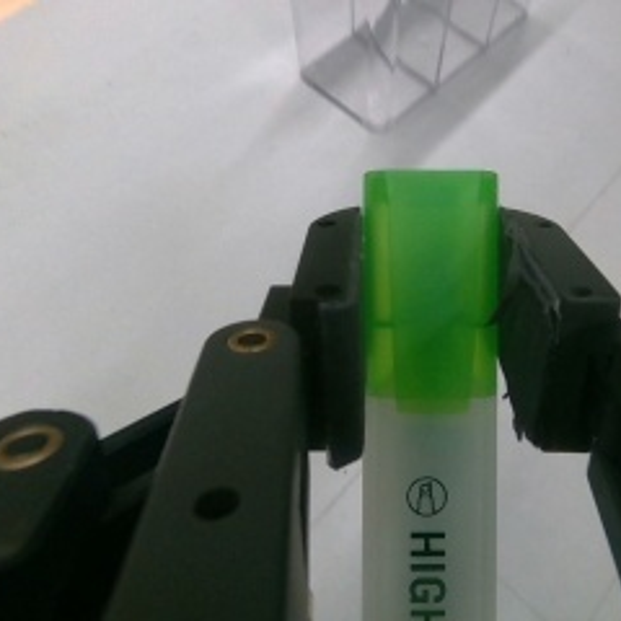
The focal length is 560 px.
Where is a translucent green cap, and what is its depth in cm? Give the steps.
Position in the image: (430, 210)
Opposite edges: (432, 172), (432, 412)
Apparent span = 412 - 172 = 240 px
Real span: about 4.4 cm
Distance = focal length * real span / apparent span = 560 * 4.4 / 240 = 10.3 cm
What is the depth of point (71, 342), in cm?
22.5
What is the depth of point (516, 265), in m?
0.098
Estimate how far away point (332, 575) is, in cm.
19.3
